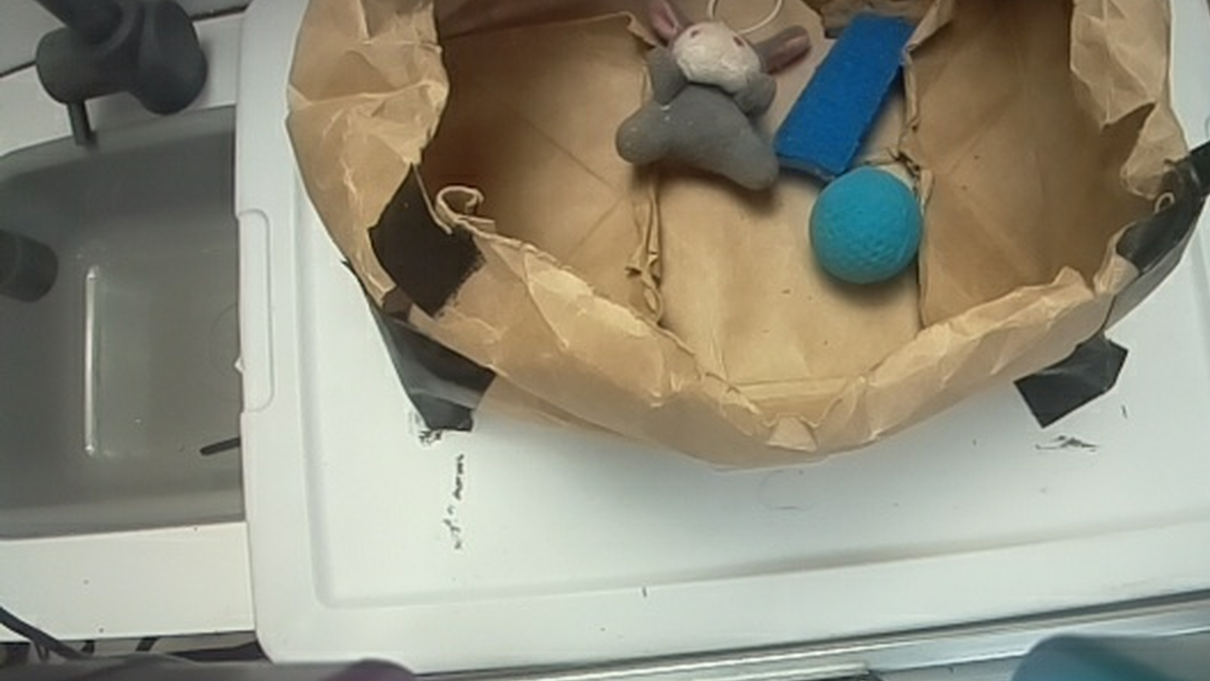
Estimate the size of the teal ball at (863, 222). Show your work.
Real span ≈ 4.0 cm
Edge pixels: (840, 177), (890, 275)
Apparent span = sqrt((890 - 840)^2 + (275 - 177)^2) = 110 px
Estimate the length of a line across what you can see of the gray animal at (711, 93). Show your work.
Real span ≈ 4.9 cm
Edge pixels: (695, 166), (726, 27)
Apparent span = sqrt((726 - 695)^2 + (166 - 27)^2) = 142 px
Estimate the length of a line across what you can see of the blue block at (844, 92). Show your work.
Real span ≈ 2.9 cm
Edge pixels: (813, 75), (879, 111)
Apparent span = sqrt((879 - 813)^2 + (111 - 75)^2) = 75 px
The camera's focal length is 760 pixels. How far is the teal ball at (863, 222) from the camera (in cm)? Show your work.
Depth = focal length * real span / apparent span = 760 * 4.0 / 110 = 27.6 cm
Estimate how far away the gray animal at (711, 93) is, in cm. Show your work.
Depth = focal length * real span / apparent span = 760 * 4.9 / 142 = 26.2 cm
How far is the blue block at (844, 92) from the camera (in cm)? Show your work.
Depth = focal length * real span / apparent span = 760 * 2.9 / 75 = 29.4 cm
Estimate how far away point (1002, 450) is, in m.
0.288
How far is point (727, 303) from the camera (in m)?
0.292
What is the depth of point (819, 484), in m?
0.288
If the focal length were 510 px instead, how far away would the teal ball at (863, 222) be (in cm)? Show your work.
Depth = focal length * real span / apparent span = 510 * 4.0 / 110 = 18.5 cm
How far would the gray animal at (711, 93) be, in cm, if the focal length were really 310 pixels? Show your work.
Depth = focal length * real span / apparent span = 310 * 4.9 / 142 = 10.7 cm
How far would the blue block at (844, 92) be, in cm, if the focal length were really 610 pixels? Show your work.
Depth = focal length * real span / apparent span = 610 * 2.9 / 75 = 23.6 cm
